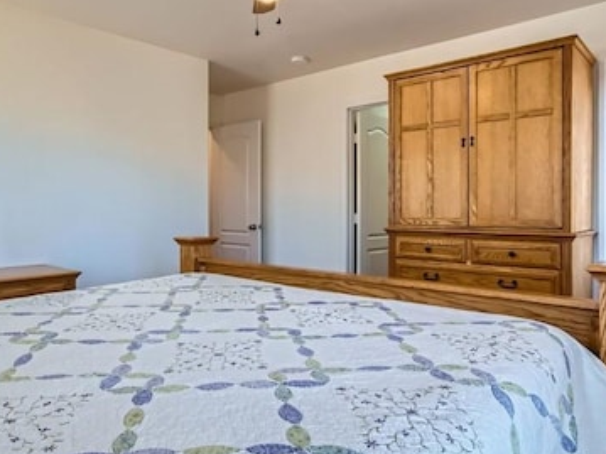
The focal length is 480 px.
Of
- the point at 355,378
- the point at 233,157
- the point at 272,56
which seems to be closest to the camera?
the point at 355,378

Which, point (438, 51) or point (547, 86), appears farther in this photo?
point (438, 51)

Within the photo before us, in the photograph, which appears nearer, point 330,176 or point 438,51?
point 438,51

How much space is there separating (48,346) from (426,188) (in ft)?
8.60

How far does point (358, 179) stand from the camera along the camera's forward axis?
4.45 meters

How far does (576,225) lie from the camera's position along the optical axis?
110 inches

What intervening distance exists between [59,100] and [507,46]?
3134 millimetres

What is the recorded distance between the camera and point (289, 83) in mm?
4790

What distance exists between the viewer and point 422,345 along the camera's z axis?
1.20 meters

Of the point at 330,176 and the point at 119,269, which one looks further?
the point at 330,176

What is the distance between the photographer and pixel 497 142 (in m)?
2.99

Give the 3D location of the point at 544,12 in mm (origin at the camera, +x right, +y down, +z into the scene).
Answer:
(1569, -1407, 3184)

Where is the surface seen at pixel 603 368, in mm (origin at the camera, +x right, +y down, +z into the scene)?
(798, 375, 1349)

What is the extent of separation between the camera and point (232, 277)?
2.27 meters

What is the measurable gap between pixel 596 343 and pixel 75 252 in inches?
123

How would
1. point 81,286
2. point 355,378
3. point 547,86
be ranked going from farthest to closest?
point 81,286, point 547,86, point 355,378

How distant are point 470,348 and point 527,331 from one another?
0.77ft

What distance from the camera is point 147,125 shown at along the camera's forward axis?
375cm

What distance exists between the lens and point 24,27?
301 cm

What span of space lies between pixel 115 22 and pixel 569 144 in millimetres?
2976

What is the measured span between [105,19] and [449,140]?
8.05 ft

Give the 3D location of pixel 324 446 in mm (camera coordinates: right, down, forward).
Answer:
(30, 317, 717)

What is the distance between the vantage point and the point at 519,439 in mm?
894
